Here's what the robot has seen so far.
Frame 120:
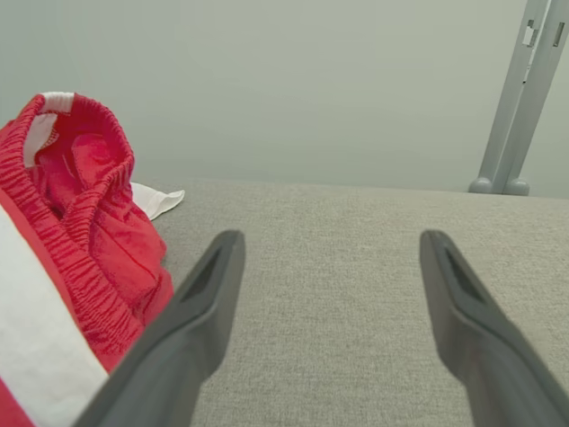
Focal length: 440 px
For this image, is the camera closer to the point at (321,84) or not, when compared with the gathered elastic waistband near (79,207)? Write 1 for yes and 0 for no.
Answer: 0
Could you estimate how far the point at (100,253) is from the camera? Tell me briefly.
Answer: Depth: 22.4cm.
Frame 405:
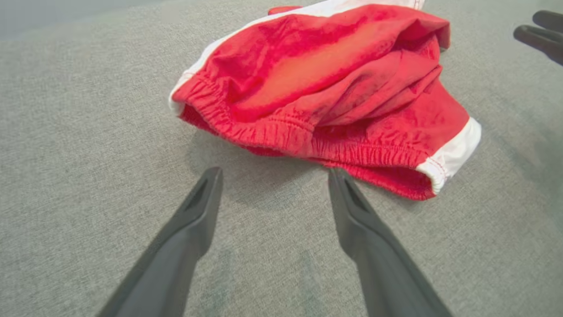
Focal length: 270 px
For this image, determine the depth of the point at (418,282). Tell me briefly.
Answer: The point at (418,282) sits about 6.3cm away.
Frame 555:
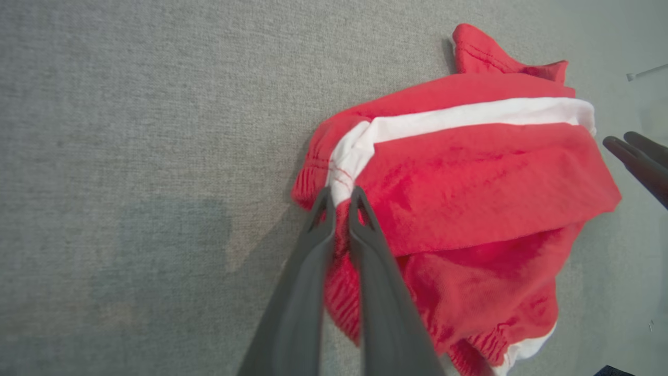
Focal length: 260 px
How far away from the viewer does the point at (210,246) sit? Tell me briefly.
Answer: About 11.1cm from the camera.
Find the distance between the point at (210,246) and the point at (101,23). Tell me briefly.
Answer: That's roughly 10.8cm.
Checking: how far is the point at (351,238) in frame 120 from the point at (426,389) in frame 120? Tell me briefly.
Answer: About 14.1cm apart.
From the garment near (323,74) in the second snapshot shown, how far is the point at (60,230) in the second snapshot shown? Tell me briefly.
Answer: Approximately 18.3cm.
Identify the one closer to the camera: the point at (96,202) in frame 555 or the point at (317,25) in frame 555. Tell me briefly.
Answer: The point at (96,202) in frame 555 is closest.
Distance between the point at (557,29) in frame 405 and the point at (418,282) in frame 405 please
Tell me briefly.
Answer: ~26.6cm
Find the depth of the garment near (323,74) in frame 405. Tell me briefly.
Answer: 17.1cm or so.
